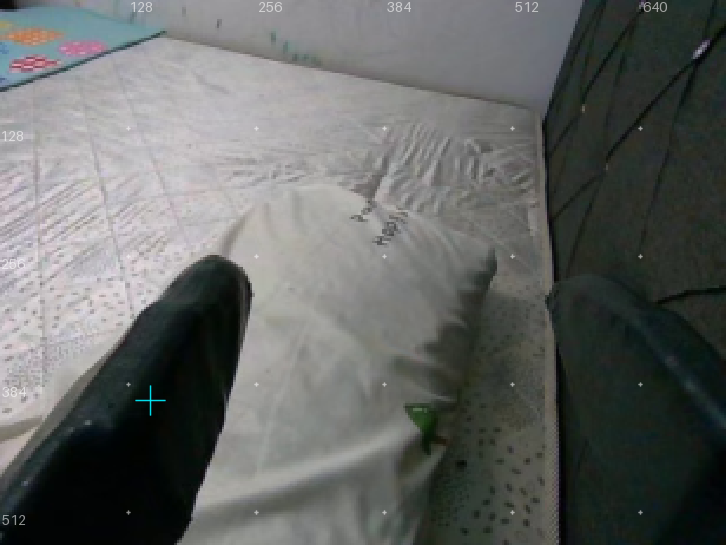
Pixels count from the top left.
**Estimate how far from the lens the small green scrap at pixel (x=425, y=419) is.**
35.7 centimetres

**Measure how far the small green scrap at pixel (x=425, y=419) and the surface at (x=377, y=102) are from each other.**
97.7 centimetres

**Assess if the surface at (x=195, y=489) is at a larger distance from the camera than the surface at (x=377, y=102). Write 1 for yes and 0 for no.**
0

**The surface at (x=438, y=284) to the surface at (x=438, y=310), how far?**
3.8 centimetres

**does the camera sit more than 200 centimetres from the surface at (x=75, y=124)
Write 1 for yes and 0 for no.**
0

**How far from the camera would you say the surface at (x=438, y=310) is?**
45.0 centimetres

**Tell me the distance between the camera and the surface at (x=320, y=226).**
51.7 centimetres

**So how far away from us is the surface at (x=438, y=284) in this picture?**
47.9 centimetres

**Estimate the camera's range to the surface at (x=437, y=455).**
35.3 centimetres

